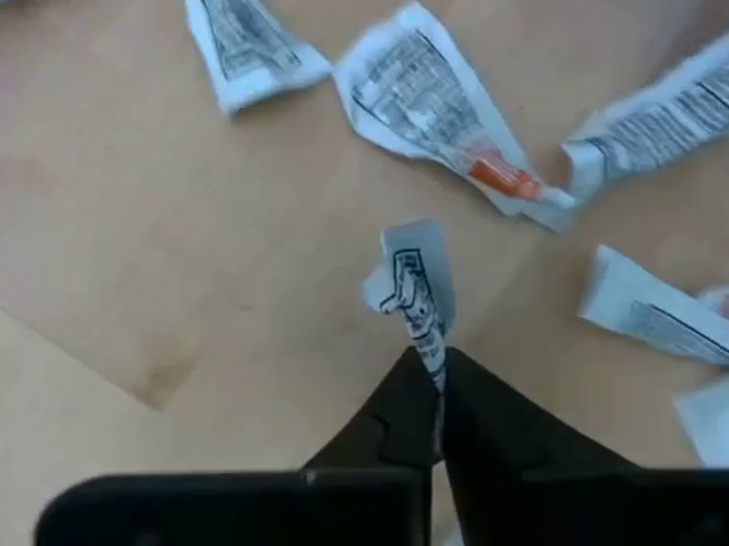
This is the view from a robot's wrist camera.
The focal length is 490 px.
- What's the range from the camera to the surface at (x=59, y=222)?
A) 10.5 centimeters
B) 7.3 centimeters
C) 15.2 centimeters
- A
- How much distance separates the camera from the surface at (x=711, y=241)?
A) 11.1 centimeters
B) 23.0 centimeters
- A
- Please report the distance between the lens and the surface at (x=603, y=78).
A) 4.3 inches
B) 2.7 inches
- A
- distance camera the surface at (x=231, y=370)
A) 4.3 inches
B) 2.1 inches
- A
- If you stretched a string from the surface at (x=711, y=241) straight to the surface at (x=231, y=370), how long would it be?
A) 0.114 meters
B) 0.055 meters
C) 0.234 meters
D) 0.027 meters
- A
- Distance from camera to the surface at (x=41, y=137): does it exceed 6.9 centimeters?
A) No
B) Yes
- B
